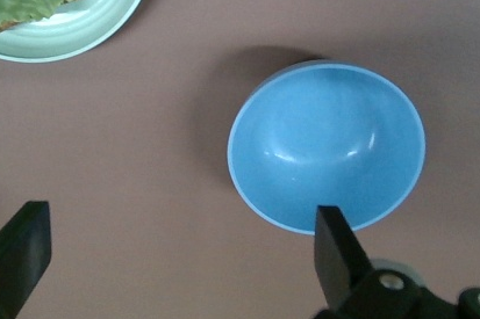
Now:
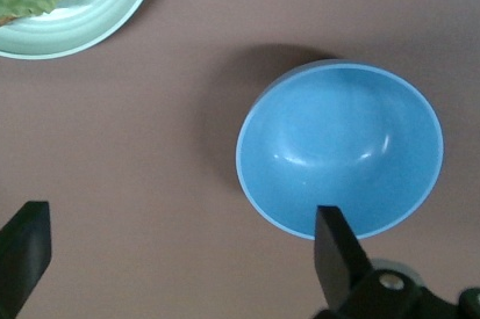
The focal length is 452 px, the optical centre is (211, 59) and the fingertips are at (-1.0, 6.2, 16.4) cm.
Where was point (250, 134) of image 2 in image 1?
[241, 132]
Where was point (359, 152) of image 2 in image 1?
[346, 149]
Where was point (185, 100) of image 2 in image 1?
[179, 100]
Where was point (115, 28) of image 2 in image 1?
[112, 32]
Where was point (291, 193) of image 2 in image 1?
[281, 188]
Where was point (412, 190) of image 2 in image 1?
[396, 186]
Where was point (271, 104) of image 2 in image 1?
[261, 104]
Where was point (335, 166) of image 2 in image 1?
[323, 163]
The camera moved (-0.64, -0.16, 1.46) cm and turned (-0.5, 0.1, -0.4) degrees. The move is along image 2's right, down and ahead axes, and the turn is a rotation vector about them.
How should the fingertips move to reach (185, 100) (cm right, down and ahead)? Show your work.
Same point in image 1: (179, 100)
Lens distortion: small
Corrected for the turn = (179, 100) rotated by (0.5, -0.1, 0.4) degrees = (178, 96)
Shift in x = 178 - 185 = -7 px, too small to triangulate
Estimated depth ~ 35.2 cm
Right of the camera = (x - centre x) * depth / focal length = (185 - 211) * 35.2 / 452 = -2.0 cm
Down from the camera = (y - centre y) * depth / focal length = (100 - 59) * 35.2 / 452 = 3.2 cm
From the fingertips = (right, down, depth) - fingertips = (-2.0, 3.2, 35.2) - (-1.0, 6.2, 16.4) = (-1.0, -3.0, 18.8) cm
Between the fingers? no
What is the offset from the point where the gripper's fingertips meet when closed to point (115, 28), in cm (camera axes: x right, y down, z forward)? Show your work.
Same point in image 1: (112, 32)
Lens distortion: small
Corrected for the turn = (112, 32) rotated by (0.5, -0.1, 0.4) degrees = (111, 27)
Shift in x = 111 - 115 = -4 px, too small to triangulate
Estimated depth ~ 30.5 cm
Right of the camera = (x - centre x) * depth / focal length = (115 - 211) * 30.5 / 452 = -6.5 cm
Down from the camera = (y - centre y) * depth / focal length = (28 - 59) * 30.5 / 452 = -2.1 cm
From the fingertips = (right, down, depth) - fingertips = (-6.5, -2.1, 30.5) - (-1.0, 6.2, 16.4) = (-5.5, -8.3, 14.1) cm
Between the fingers? no
